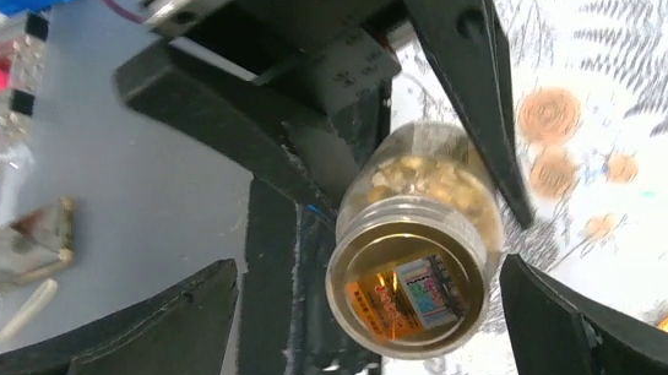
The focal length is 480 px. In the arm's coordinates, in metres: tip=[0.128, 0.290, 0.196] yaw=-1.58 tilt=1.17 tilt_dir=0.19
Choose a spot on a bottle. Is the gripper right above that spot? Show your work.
Bottle: pixel (413, 265)
Spot straight below the gripper: (493, 304)
Offset right in the picture: about 0.026 m, after correcting for the viewing angle (in raw pixels, the point is left of the landing spot)
Offset up in the picture: about -0.003 m
Picture right, in the arm's axes = (cos(yaw), sin(yaw)) = (cos(-1.58), sin(-1.58)) = (-0.009, -1.000)
Picture up, in the arm's axes = (-sin(yaw), cos(yaw)) = (1.000, -0.009)
Move = offset right * picture right + offset up * picture up = 0.026 * (-0.009, -1.000) + (-0.003) * (1.000, -0.009) = (-0.003, -0.026) m
New position = tip + move = (0.128, 0.290) + (-0.003, -0.026) = (0.125, 0.264) m
Length of the move = sqrt((-0.003)^2 + (-0.026)^2) = 0.026 m
Lined up (within 0.02 m)? 0.026 >= 0.02, so no
